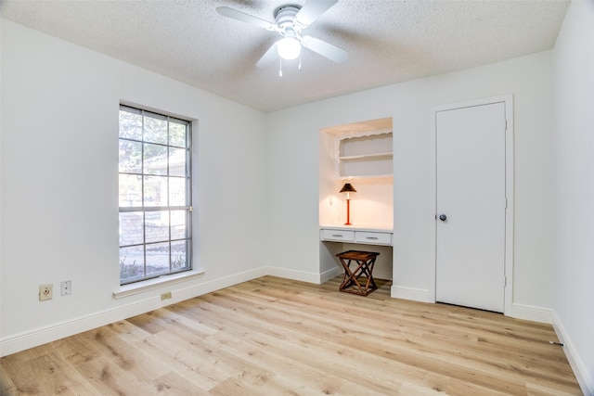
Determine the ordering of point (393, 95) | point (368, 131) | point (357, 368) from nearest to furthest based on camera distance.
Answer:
point (357, 368) → point (393, 95) → point (368, 131)

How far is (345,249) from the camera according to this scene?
443 centimetres

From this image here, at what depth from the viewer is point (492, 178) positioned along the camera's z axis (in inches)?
110

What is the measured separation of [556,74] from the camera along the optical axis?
2.42 m

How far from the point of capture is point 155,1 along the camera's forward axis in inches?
76.7

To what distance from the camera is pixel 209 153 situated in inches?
140

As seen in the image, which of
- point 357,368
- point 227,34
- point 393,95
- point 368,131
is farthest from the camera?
point 368,131

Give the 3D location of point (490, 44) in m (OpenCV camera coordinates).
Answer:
(1.61, -1.27, 2.48)

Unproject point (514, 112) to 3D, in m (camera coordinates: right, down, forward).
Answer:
(1.98, -0.78, 2.72)

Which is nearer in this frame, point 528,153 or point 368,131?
point 528,153

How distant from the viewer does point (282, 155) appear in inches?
168

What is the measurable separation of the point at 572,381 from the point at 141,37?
12.3 feet

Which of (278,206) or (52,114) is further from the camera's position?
(278,206)

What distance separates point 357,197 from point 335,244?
76cm

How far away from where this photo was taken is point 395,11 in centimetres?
205

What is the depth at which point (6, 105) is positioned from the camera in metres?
2.11

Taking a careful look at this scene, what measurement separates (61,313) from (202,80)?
8.15 ft

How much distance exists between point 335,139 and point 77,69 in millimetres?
2983

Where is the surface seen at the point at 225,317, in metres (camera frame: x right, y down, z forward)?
(-0.67, 1.11, 2.77)

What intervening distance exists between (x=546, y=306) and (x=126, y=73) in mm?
4301

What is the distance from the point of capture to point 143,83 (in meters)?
2.92

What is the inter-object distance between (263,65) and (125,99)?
1.39 metres

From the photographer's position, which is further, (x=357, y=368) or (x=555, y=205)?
(x=555, y=205)
